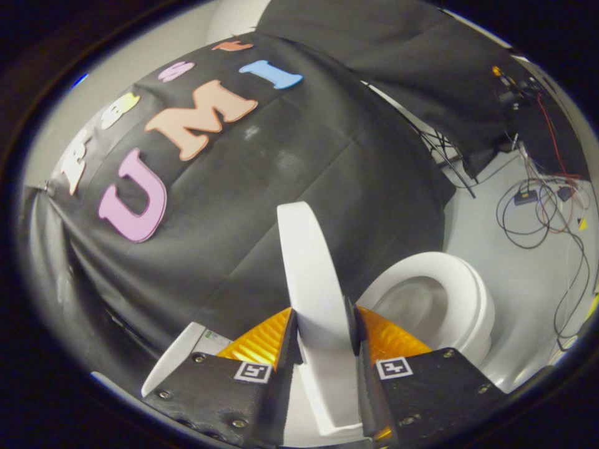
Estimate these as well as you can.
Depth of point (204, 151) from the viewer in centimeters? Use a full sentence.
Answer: The camera is separated from point (204, 151) by 61.0cm.
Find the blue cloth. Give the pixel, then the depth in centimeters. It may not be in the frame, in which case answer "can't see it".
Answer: can't see it
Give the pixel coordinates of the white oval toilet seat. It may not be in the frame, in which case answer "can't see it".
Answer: (463, 280)
